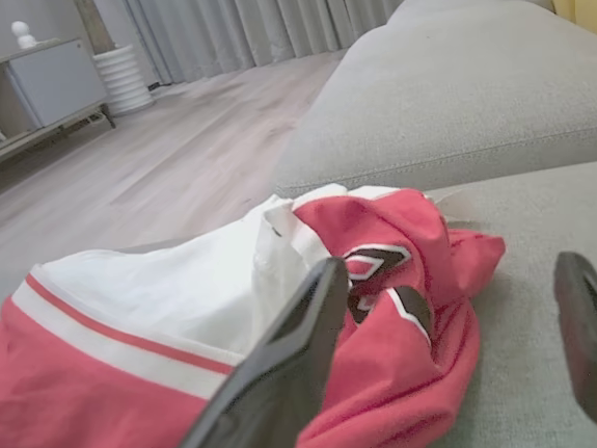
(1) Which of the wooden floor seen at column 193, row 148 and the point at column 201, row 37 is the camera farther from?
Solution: the point at column 201, row 37
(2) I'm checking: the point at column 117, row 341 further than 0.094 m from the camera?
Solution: yes
